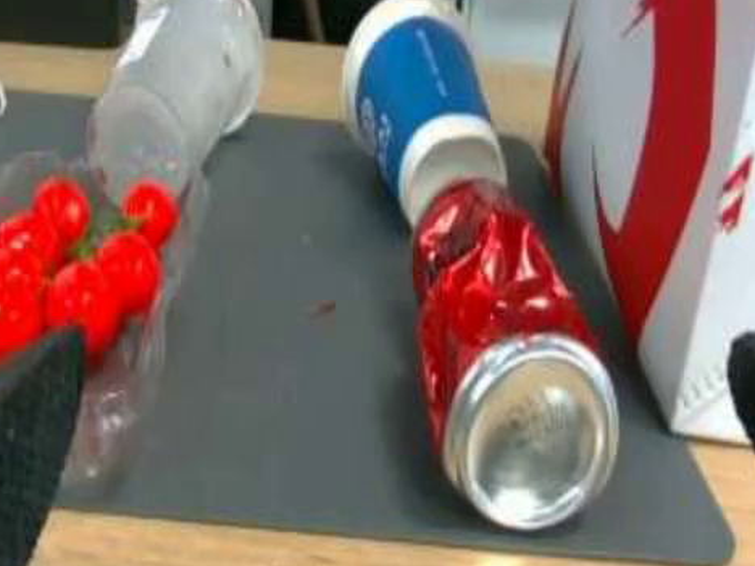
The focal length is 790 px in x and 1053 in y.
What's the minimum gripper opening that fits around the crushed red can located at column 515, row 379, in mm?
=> roughly 66 mm
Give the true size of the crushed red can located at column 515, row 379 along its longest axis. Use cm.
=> About 13.0 cm, I think.
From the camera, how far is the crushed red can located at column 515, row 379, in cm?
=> About 24.0 cm.
